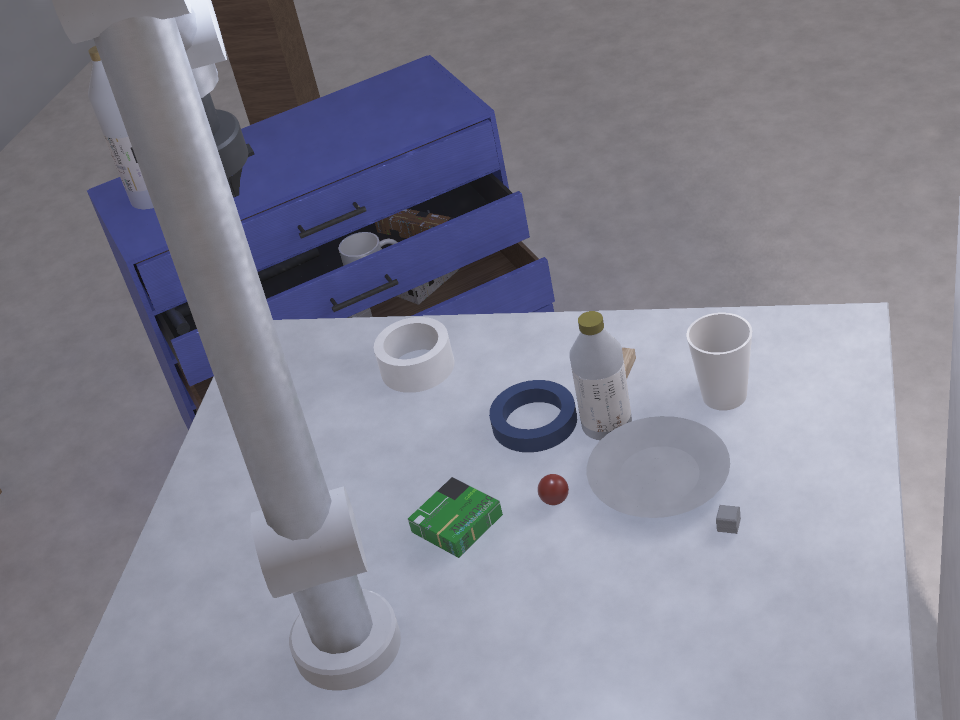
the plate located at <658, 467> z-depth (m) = 1.7
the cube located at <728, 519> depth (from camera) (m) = 1.6
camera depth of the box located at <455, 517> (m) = 1.7
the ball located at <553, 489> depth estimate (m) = 1.7
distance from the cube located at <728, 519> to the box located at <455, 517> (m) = 0.3
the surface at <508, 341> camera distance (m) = 1.9
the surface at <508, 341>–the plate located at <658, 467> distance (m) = 0.3
